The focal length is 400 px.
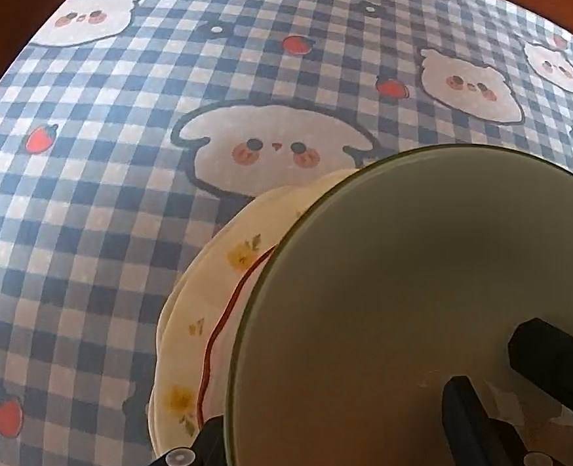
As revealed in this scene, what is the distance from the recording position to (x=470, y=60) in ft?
1.009

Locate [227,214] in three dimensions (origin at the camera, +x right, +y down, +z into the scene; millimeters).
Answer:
(-29, -9, 199)

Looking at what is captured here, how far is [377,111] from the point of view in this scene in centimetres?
25.0

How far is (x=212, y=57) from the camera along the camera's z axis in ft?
0.833

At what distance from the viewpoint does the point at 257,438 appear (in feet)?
0.232

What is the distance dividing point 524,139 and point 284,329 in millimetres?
279

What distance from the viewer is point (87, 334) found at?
0.169 meters

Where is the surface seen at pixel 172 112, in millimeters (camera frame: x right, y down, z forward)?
(-69, -71, 226)

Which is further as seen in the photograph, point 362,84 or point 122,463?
point 362,84

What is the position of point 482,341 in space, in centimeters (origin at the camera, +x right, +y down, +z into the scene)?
(6.0, 3.3, 11.2)

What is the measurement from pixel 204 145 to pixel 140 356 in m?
0.115

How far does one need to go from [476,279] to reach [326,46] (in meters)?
0.227

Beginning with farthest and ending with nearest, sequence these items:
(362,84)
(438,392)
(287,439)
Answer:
(362,84), (438,392), (287,439)

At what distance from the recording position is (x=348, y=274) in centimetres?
9.5

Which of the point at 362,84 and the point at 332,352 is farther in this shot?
the point at 362,84

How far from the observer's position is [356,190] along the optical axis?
0.085 metres

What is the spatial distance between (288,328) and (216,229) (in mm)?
119

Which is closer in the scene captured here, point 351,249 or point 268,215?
point 351,249

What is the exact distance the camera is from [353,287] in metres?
0.097

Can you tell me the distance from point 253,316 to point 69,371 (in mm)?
139

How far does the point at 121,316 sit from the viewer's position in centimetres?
17.2

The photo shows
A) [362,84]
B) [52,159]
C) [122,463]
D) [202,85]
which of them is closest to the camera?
[122,463]

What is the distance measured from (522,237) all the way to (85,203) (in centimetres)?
19.5
